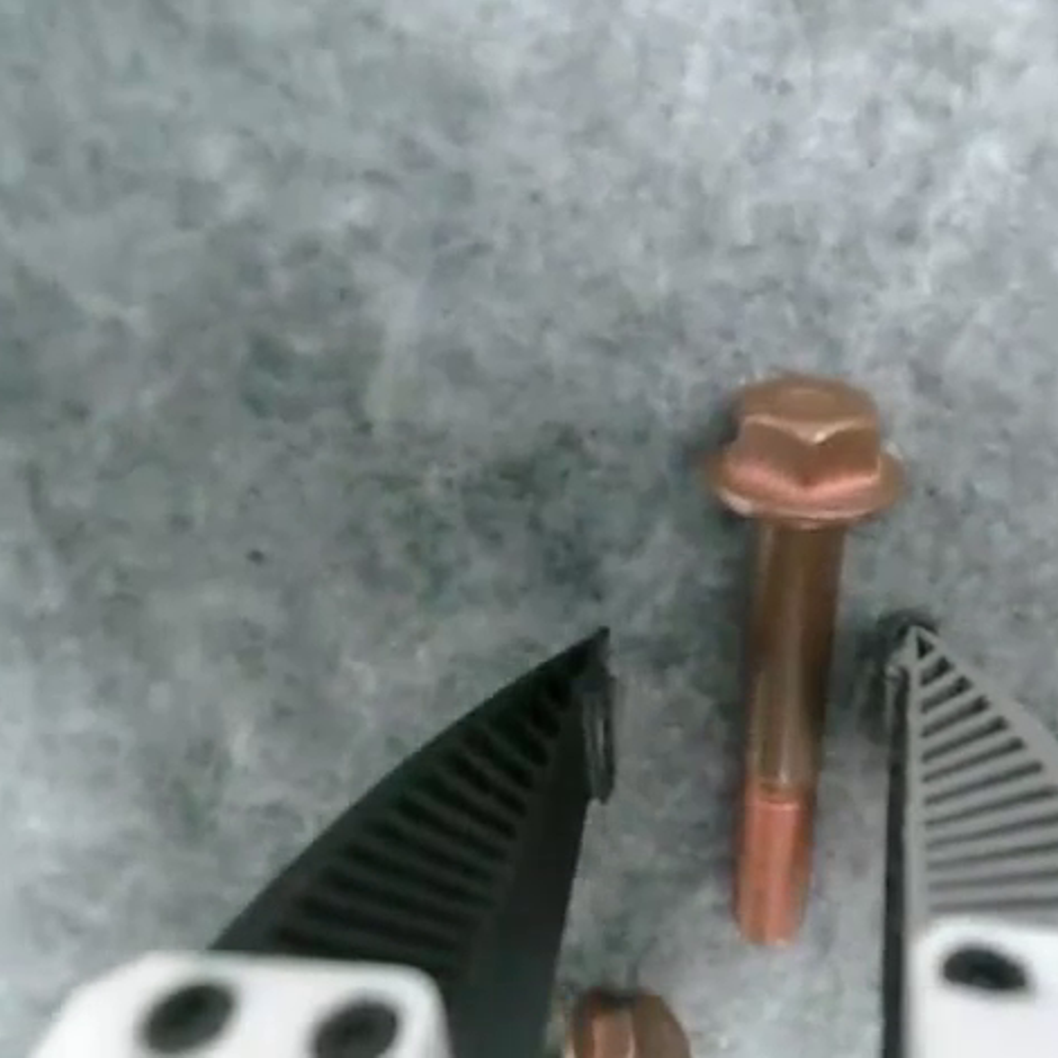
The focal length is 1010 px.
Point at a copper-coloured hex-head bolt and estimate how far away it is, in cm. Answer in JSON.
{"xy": [611, 1023], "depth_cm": 13.5}
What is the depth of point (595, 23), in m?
0.10
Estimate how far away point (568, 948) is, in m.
0.14
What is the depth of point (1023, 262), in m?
0.10
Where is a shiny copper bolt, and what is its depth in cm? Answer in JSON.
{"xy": [804, 471], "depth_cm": 9.9}
